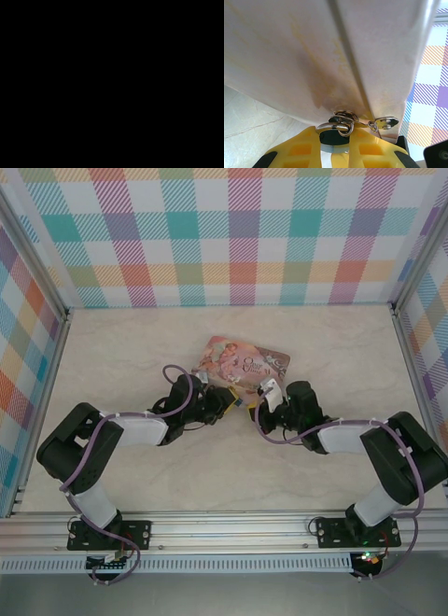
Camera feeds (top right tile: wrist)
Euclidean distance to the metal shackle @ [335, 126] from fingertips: 2.2 cm
